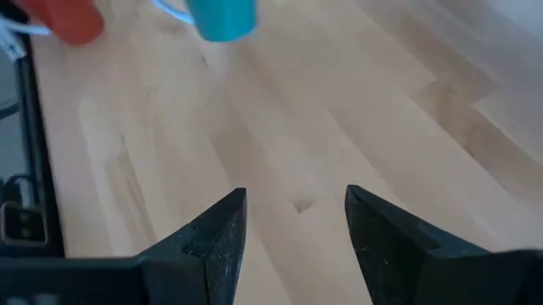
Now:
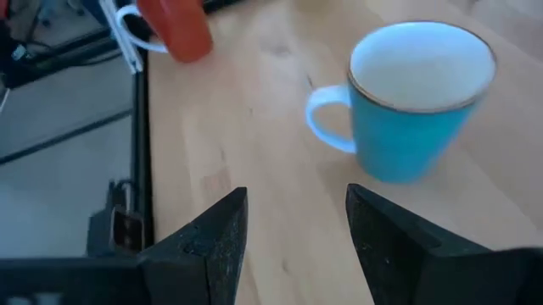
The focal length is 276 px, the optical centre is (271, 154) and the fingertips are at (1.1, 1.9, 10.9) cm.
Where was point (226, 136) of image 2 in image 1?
[125, 120]
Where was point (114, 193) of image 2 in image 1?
[5, 190]
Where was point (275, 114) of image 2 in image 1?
[173, 94]
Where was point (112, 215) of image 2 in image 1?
[2, 211]
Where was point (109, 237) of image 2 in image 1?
[1, 232]
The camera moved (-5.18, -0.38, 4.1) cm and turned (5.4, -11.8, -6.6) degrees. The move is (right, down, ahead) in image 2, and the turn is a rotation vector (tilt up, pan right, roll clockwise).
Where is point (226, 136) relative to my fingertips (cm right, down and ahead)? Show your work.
Match in image 1: (125, 120)
Lens distortion: small
With the camera's turn undone = (125, 120) rotated by (-5.4, 11.8, 6.6) degrees = (195, 136)
Disparity in x = 195 - 226 = -31 px
Pixels from centre = 195 - 271 = -76 px
Depth = (focal length * move right - pixels from centre * move ahead) / disparity = (276 * (-5.18) - (-76) * 4.1) / (-31) = (-1429.68 - (-311.6)) / (-31) = -1118.08 / (-31) = 36.1 cm
Right of the camera = (x - centre x) * depth / focal length = (226 - 271) * 36.1 / 276 = -5.9 cm
Down from the camera = (y - centre y) * depth / focal length = (136 - 154) * 36.1 / 276 = -2.4 cm
Offset = (right, down, depth) - fingertips = (-5.9, -2.4, 36.1) - (1.1, 1.9, 10.9) = (-7.0, -4.3, 25.2) cm
Is that point where the fingertips would close? no
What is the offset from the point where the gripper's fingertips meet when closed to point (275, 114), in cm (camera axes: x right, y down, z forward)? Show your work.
Match in image 1: (173, 94)
Lens distortion: small
With the camera's turn undone = (173, 94) rotated by (-5.4, 11.8, 6.6) degrees = (240, 116)
Disparity in x = 240 - 275 = -35 px
Pixels from centre = 240 - 271 = -31 px
Depth = (focal length * move right - pixels from centre * move ahead) / disparity = (276 * (-5.18) - (-31) * 4.1) / (-35) = (-1429.68 - (-127.1)) / (-35) = -1302.58 / (-35) = 37.2 cm
Right of the camera = (x - centre x) * depth / focal length = (275 - 271) * 37.2 / 276 = 0.5 cm
Down from the camera = (y - centre y) * depth / focal length = (114 - 154) * 37.2 / 276 = -5.4 cm
Offset = (right, down, depth) - fingertips = (0.5, -5.4, 37.2) - (1.1, 1.9, 10.9) = (-0.6, -7.3, 26.3) cm
Is that point where the fingertips would close? no
